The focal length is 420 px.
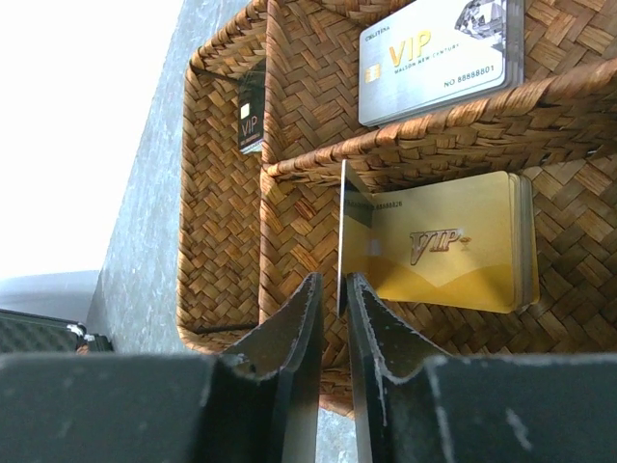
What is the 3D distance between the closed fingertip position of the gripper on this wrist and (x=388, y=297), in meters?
0.062

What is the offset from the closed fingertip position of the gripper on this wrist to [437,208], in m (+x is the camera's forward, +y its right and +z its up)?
(0.032, 0.047, 0.028)

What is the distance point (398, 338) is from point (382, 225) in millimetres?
125

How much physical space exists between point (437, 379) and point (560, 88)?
0.281 feet

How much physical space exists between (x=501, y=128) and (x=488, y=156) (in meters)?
0.038

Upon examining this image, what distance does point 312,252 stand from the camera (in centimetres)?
20.8

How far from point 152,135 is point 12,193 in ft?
0.777

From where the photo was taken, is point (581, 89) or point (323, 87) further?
point (323, 87)

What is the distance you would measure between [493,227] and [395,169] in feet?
0.151

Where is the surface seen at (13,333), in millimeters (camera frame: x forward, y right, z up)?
(724, -489, -169)

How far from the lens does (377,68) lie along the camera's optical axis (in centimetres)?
21.8

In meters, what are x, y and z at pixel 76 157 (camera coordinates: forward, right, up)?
(0.647, -0.345, 0.110)

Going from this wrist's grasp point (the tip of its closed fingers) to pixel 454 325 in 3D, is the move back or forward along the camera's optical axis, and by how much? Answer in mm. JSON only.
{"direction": "forward", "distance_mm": 43}

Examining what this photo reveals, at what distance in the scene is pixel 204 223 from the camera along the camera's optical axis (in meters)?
0.287

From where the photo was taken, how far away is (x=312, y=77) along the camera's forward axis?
0.213 metres

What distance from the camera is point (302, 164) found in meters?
0.169

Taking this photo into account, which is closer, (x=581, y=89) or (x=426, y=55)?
(x=581, y=89)

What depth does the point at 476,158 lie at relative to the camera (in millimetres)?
157

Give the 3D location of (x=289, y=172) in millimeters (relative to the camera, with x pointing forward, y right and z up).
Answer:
(179, -8, 25)

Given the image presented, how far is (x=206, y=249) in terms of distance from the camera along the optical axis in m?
0.288

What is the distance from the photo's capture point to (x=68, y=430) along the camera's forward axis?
0.031 m

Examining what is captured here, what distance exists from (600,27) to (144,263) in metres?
0.583

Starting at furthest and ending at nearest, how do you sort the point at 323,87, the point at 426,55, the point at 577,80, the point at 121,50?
1. the point at 121,50
2. the point at 323,87
3. the point at 426,55
4. the point at 577,80

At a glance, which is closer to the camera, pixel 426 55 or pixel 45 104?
pixel 426 55

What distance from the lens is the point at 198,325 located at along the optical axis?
0.915 feet

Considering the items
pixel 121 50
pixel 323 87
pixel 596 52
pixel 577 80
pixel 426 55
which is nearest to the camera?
pixel 577 80

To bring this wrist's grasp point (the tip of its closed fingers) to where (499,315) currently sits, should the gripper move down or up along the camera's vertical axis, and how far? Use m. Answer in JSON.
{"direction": "down", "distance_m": 0.019}
